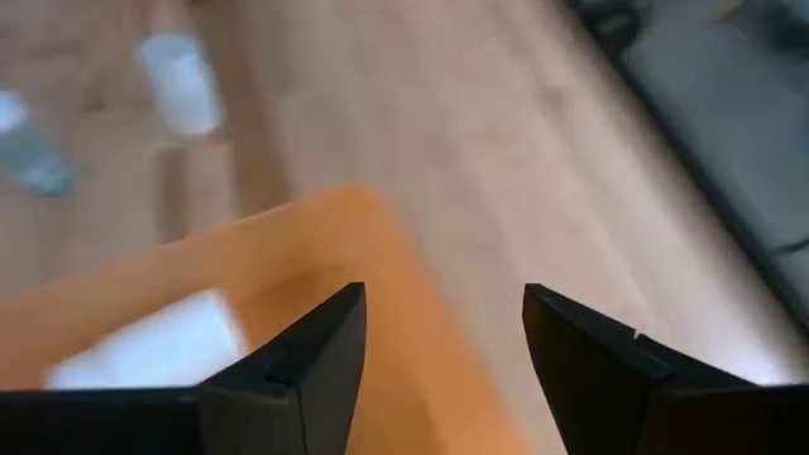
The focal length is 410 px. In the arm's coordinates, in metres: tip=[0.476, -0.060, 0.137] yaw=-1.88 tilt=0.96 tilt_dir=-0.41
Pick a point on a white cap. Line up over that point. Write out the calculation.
White cap: at (15, 113)
Spot straight below the gripper: (395, 403)
Error right in the picture: about -0.201 m
Error up in the picture: about 0.114 m
Picture right, in the arm's axes = (cos(yaw), sin(yaw)) = (cos(-1.88), sin(-1.88)) = (-0.304, -0.953)
Picture up, in the arm's axes = (-sin(yaw), cos(yaw)) = (0.953, -0.304)
Move = error right * picture right + error up * picture up = -0.201 * (-0.304, -0.953) + 0.114 * (0.953, -0.304) = (0.170, 0.157) m
New position = tip + move = (0.476, -0.060) + (0.170, 0.157) = (0.646, 0.097) m
Distance to move = sqrt(0.170^2 + 0.157^2) = 0.231 m
Lined up before the move (within 0.02 m)? 0.231 >= 0.02, so no
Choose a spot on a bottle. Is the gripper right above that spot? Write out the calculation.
Bottle: at (172, 54)
Spot straight below the gripper: (395, 403)
Error right in the picture: about -0.144 m
Error up in the picture: about 0.169 m
Picture right, in the arm's axes = (cos(yaw), sin(yaw)) = (cos(-1.88), sin(-1.88)) = (-0.304, -0.953)
Picture up, in the arm's axes = (-sin(yaw), cos(yaw)) = (0.953, -0.304)
Move = error right * picture right + error up * picture up = -0.144 * (-0.304, -0.953) + 0.169 * (0.953, -0.304) = (0.205, 0.086) m
New position = tip + move = (0.476, -0.060) + (0.205, 0.086) = (0.681, 0.026) m
Distance to move = sqrt(0.205^2 + 0.086^2) = 0.222 m
Lined up (within 0.02 m)? 0.222 >= 0.02, so no
